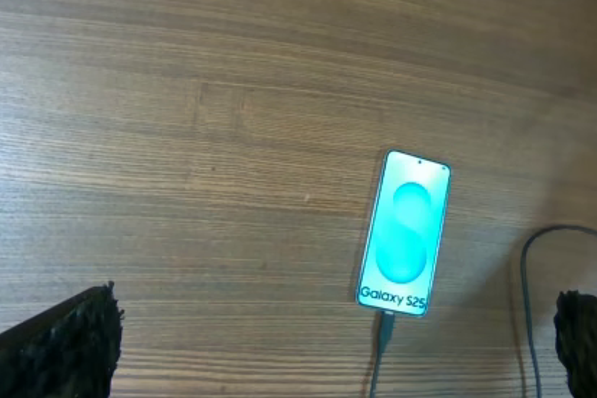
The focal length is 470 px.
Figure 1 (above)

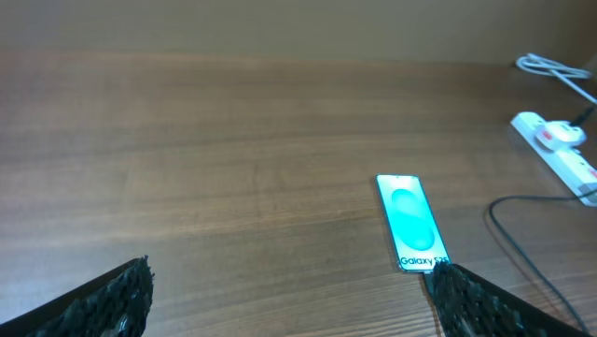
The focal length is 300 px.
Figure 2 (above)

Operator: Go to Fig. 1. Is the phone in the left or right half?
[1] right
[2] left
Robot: 1
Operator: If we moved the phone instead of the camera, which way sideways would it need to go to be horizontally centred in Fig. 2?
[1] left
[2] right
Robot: 1
